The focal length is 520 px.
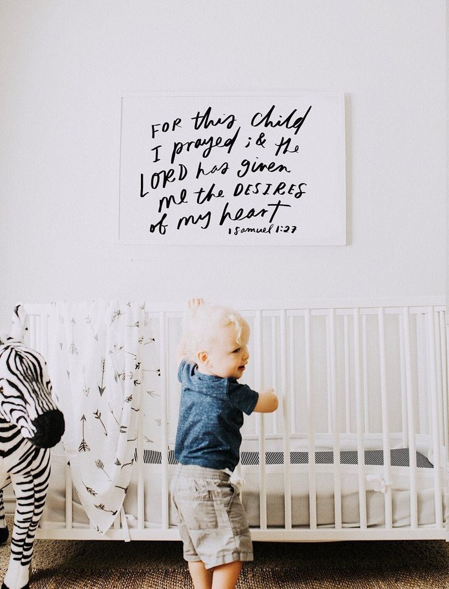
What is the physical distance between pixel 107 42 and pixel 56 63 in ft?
0.75

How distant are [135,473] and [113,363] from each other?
318 millimetres

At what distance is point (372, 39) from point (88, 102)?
1.20 m

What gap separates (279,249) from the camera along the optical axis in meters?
2.13

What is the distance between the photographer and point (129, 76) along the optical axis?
2.16 m

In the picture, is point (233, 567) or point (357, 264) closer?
point (233, 567)

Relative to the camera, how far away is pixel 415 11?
2148 mm

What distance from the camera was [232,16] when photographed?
2152 mm

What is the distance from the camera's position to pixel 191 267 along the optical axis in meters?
2.14

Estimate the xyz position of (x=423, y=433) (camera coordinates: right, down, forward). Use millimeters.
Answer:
(745, 521, 1959)

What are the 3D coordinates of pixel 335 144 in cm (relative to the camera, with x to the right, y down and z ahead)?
(45, -61, 213)

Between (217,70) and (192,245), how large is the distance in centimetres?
73

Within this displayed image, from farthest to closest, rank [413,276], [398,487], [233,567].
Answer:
[413,276], [398,487], [233,567]

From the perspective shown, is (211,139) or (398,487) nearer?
(398,487)

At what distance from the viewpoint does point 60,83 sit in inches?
85.5

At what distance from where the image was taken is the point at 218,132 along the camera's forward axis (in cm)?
214

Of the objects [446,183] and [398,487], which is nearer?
[398,487]

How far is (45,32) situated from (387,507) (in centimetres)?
218

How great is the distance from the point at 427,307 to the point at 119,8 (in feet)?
5.70

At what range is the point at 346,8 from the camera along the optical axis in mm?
2152

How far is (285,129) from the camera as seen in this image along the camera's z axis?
213cm

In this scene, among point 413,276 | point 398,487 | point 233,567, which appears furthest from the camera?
point 413,276

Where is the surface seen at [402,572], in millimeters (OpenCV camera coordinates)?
(522, 816, 1537)
